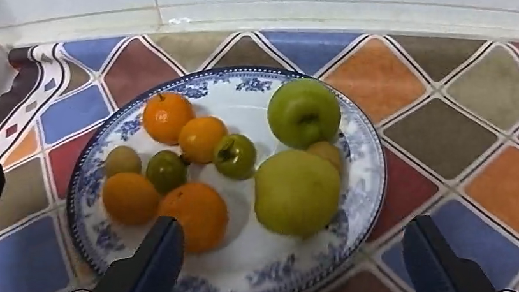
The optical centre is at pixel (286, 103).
> Express the location of the green apple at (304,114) relative to the camera as a 3D vector in meters, with the axes being x forward, y left, z up.
(0.252, -0.007, 0.000)
